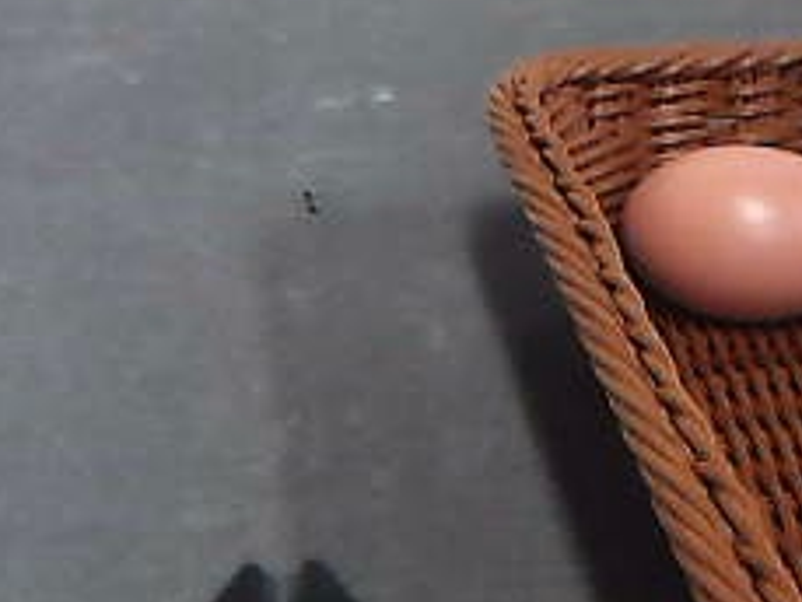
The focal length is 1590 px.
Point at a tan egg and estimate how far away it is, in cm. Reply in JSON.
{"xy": [744, 232], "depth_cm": 38.2}
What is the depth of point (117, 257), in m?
0.465
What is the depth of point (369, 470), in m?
0.372
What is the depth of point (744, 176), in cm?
38.9
